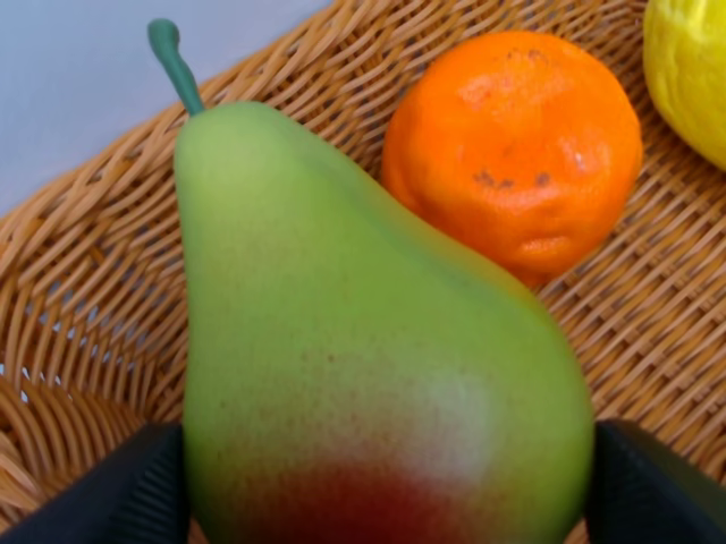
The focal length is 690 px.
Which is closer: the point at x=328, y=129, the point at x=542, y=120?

The point at x=542, y=120.

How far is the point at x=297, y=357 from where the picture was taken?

Around 9.2cm.

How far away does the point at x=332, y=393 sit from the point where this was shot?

Around 8.9cm.

